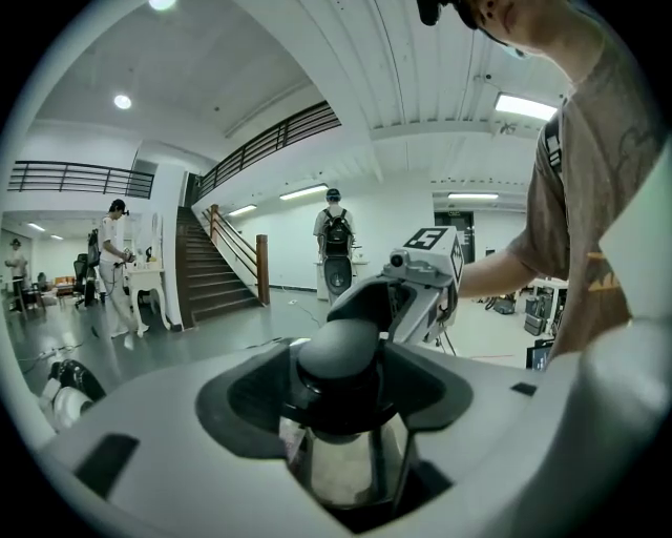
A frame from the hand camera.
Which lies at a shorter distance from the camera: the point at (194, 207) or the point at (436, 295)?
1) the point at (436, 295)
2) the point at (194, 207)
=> 1
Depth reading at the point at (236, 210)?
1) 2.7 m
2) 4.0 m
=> 2
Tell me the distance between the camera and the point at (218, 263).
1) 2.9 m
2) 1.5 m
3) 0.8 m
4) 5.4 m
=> 1
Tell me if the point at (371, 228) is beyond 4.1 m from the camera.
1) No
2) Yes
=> 1
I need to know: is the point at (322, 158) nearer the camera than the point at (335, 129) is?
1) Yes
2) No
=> 2
